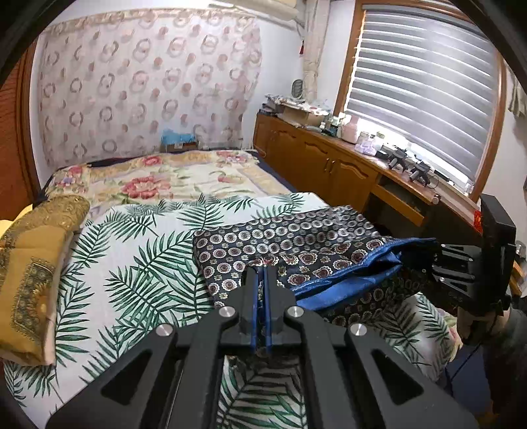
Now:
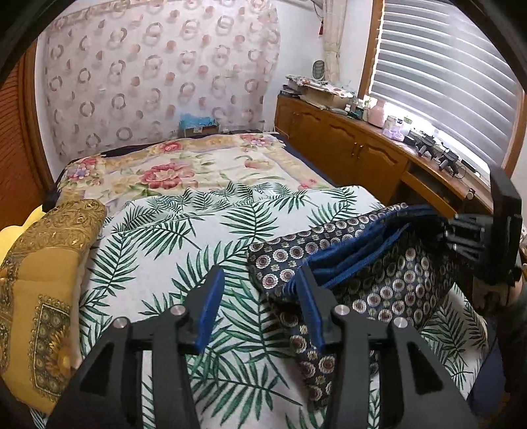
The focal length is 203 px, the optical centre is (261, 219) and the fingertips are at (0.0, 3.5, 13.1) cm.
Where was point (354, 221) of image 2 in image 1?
[289, 217]
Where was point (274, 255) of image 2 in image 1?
[211, 238]
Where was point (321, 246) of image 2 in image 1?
[254, 235]
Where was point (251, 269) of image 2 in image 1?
[194, 250]
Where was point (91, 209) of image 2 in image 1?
[77, 202]
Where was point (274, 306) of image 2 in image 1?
[207, 279]
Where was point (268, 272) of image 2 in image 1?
[204, 250]
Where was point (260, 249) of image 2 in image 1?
[201, 234]
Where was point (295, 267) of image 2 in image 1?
[227, 248]
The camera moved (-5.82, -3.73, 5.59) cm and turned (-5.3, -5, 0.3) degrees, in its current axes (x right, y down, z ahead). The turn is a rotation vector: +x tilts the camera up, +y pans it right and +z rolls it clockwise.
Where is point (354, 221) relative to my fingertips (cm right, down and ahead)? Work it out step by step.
In image 1: (289, 217)
Lens distortion: too large to triangulate
Estimated depth ~ 26.4 cm
Right of the camera ~ 13.0 cm
Down from the camera ~ 0.4 cm
Offset = (right, down, depth) - fingertips = (13.0, 0.4, 26.4) - (0.0, 3.5, 13.1) = (13.0, -3.1, 13.3) cm
Would the fingertips close on that exact spot? no
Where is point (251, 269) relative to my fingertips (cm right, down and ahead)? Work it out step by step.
In image 1: (194, 250)
Lens distortion: small
With the camera's turn undone = (194, 250) rotated by (5.3, 5, -0.3) degrees = (214, 231)
Disparity in y = 231 - 269 = -38 px
Pixels from centre = 231 - 219 = 12 px
Depth = (focal length * move down - pixels from centre * move ahead) / disparity = (203 * (-3.73) - 12 * 5.59) / (-38) = (-757.19 - 67.08) / (-38) = -824.27 / (-38) = 21.7 cm
Right of the camera = (x - centre x) * depth / focal length = (251 - 261) * 21.7 / 203 = -1.1 cm
Down from the camera = (y - centre y) * depth / focal length = (269 - 219) * 21.7 / 203 = 5.3 cm
Offset = (right, down, depth) - fingertips = (-1.1, 5.3, 21.7) - (0.0, 3.5, 13.1) = (-1.1, 1.8, 8.6) cm
Would the fingertips close on that exact spot? no
